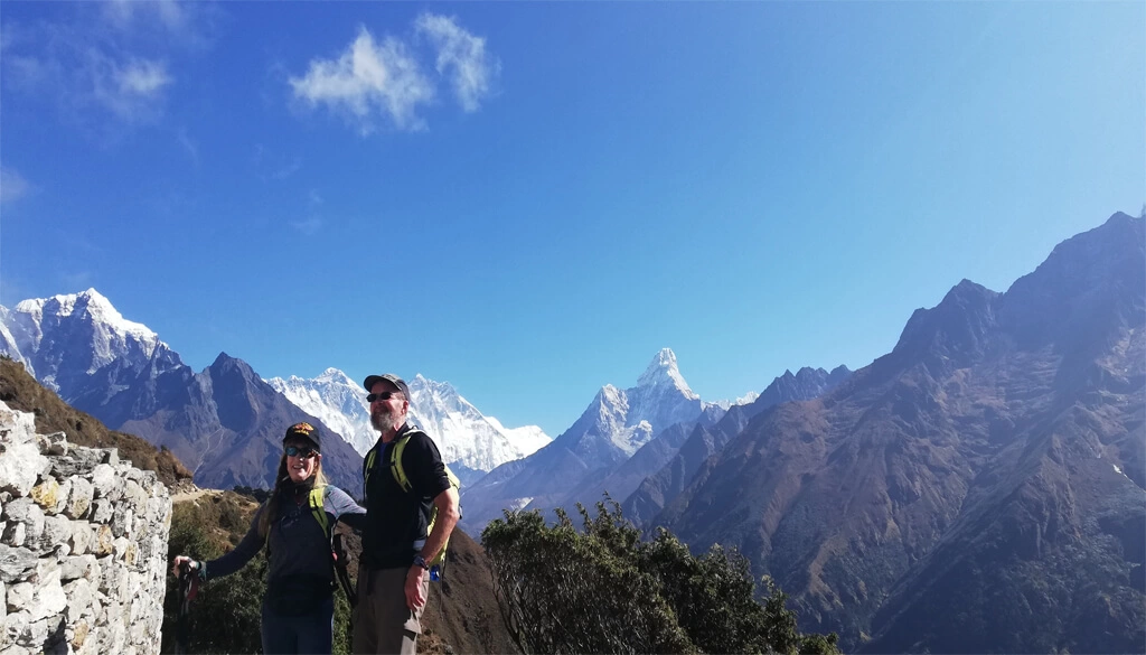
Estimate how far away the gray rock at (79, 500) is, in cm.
531.6
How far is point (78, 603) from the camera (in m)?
5.32
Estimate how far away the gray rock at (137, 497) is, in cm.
671.5
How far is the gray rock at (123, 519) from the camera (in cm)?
631.6
